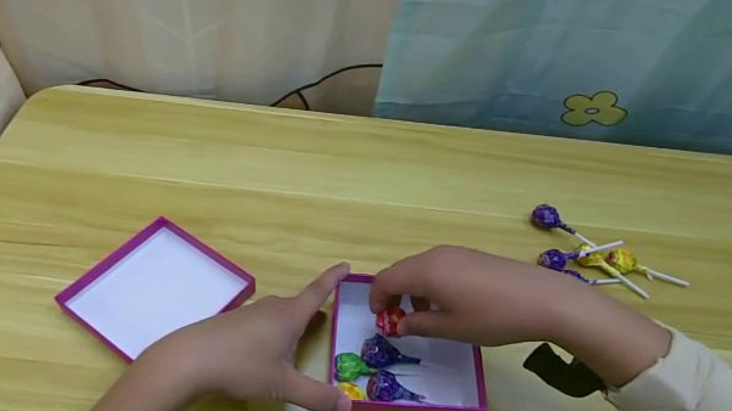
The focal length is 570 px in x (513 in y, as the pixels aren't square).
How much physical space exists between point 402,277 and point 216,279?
0.612 ft

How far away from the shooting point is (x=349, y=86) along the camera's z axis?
74.5 cm

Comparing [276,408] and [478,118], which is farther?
[478,118]

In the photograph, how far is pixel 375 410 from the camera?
1.529 ft

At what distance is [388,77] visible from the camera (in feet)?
2.22

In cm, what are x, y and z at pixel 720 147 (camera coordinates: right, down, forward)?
(51.1, -9.5, 83.7)

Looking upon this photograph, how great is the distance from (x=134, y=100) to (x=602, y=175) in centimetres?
57.4

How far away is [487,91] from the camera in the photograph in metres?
0.73

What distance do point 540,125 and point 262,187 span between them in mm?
414

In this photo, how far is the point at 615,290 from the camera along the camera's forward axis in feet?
1.90

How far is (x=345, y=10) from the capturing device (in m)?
0.64

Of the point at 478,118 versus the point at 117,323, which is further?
the point at 478,118

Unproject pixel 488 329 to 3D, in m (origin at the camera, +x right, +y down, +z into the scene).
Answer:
(0.080, 0.089, 0.387)

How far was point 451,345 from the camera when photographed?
1.729ft

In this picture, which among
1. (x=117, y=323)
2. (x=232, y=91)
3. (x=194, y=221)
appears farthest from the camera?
(x=232, y=91)

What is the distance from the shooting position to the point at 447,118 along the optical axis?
757 mm

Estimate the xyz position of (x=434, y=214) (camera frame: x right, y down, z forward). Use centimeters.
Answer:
(7.2, 1.0, 60.5)

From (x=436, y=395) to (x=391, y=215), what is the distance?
0.642 ft

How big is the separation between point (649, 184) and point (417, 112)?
0.951ft

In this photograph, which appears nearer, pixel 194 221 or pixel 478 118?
pixel 194 221

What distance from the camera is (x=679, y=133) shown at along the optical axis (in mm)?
821

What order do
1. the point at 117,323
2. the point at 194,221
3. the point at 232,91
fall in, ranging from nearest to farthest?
the point at 117,323, the point at 194,221, the point at 232,91

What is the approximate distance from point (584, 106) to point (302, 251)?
0.46 m
